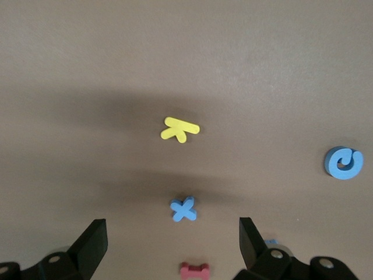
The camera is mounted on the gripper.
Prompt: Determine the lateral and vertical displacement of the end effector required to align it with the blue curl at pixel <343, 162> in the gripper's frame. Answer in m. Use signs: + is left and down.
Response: (-0.160, -0.033)

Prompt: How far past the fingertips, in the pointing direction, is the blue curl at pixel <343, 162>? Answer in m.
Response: 0.052

